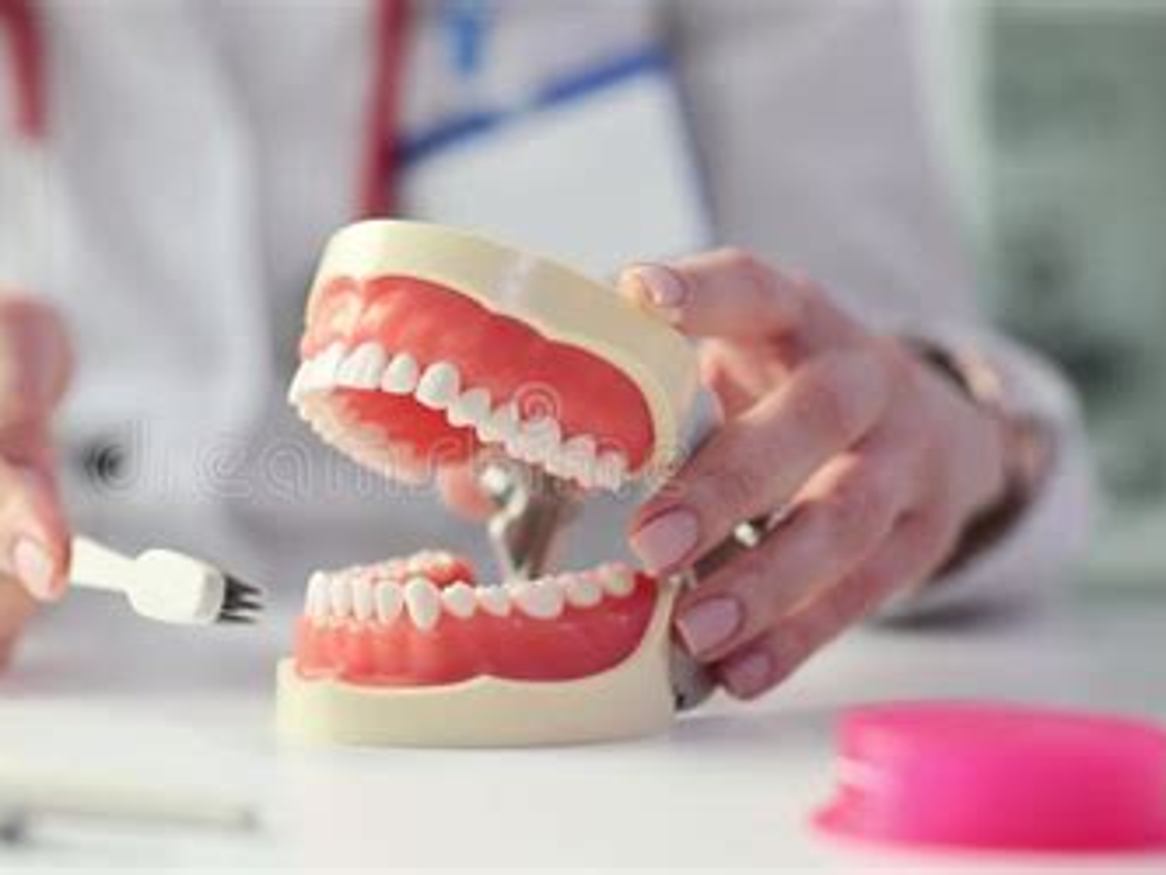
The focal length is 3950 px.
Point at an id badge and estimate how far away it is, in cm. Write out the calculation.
Location: (568, 169)
Opposite edges: (397, 180), (695, 166)
Size in pixels = sqrt((695 - 397)**2 + (180 - 166)**2) = 298 px
Actual size ~ 9.9 cm
Depth = focal length * actual size / size in pixels = 3950 * 9.9 / 298 = 131.2 cm
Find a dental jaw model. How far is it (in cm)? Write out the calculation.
Location: (530, 446)
Opposite edges: (467, 236), (502, 740)
Size in pixels = sqrt((502 - 467)**2 + (740 - 236)**2) = 505 px
Actual size ~ 11.3 cm
Depth = focal length * actual size / size in pixels = 3950 * 11.3 / 505 = 88.4 cm
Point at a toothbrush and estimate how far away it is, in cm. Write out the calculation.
Location: (166, 586)
Opposite edges: (75, 561), (260, 610)
Size in pixels = sqrt((260 - 75)**2 + (610 - 561)**2) = 191 px
Actual size ~ 4.3 cm
Depth = focal length * actual size / size in pixels = 3950 * 4.3 / 191 = 88.9 cm
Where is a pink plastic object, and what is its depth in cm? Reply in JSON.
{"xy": [1003, 778], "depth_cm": 76.7}
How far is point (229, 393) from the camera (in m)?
1.287
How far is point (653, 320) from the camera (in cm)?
87.1
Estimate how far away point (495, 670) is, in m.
0.885
